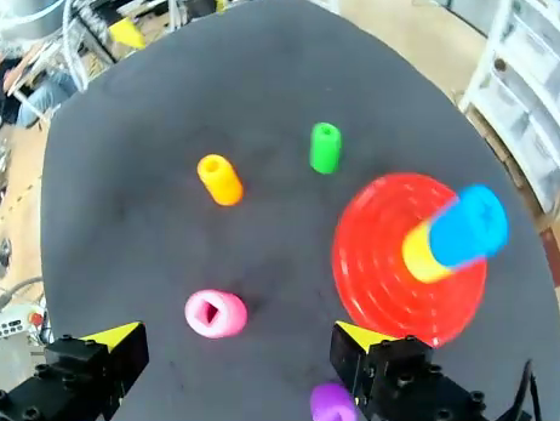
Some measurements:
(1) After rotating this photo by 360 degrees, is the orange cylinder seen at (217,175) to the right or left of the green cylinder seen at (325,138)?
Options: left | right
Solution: left
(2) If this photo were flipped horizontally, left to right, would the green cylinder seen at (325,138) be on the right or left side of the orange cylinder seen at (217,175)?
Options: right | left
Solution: left
